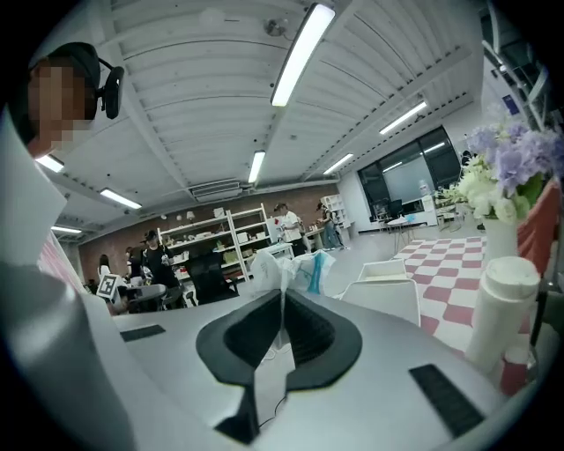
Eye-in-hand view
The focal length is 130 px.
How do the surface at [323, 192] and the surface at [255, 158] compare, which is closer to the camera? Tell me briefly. The surface at [255, 158] is nearer the lens.
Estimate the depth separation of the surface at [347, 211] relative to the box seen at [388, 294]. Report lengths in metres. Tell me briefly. 5.12 meters more distance.
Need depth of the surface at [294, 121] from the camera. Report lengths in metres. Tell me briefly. 2.14 meters.
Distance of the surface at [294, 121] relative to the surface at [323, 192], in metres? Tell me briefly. About 3.67 meters.
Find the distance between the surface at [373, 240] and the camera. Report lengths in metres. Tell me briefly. Looks like 3.63 meters.
